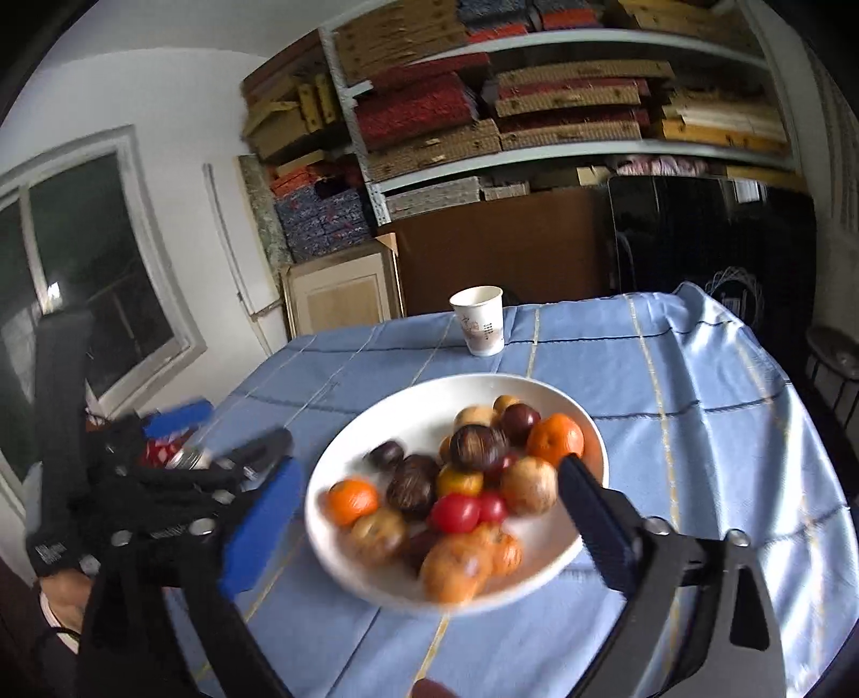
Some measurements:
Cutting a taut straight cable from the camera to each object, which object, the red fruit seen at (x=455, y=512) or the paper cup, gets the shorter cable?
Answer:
the red fruit
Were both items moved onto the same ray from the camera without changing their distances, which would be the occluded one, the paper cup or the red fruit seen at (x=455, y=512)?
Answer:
the paper cup
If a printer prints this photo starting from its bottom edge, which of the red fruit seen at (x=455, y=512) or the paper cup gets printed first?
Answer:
the red fruit
